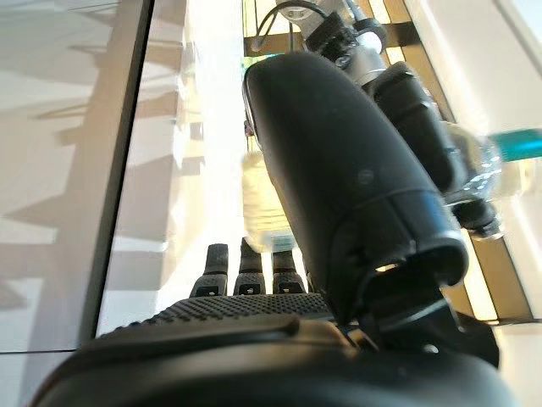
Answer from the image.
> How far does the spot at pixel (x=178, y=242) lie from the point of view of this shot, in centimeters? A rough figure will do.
Its depth is about 21 cm.
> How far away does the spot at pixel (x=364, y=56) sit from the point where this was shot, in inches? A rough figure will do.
The camera is 8 in from the spot at pixel (x=364, y=56).
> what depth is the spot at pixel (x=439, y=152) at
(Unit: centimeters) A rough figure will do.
About 12 cm from the camera.
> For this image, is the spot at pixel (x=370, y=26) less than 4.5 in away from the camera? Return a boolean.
False
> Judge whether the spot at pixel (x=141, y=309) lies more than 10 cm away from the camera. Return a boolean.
True
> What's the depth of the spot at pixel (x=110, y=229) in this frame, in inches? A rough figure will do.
That's 9 in.
